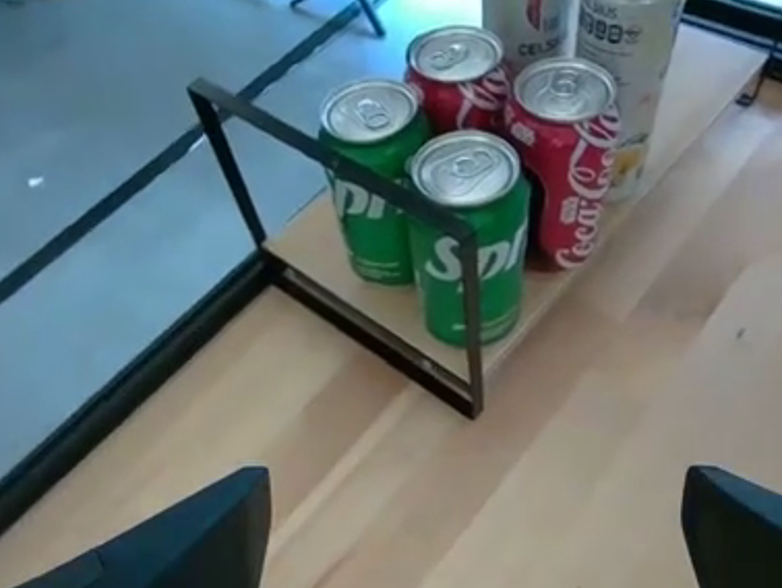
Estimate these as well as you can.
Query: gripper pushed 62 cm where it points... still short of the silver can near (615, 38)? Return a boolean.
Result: false
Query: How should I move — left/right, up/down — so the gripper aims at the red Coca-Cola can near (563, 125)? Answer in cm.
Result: right by 7.1, up by 6.0
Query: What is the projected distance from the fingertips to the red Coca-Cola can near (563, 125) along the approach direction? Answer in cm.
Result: 27.8
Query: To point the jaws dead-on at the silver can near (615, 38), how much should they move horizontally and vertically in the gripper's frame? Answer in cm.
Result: right by 10.3, up by 10.6
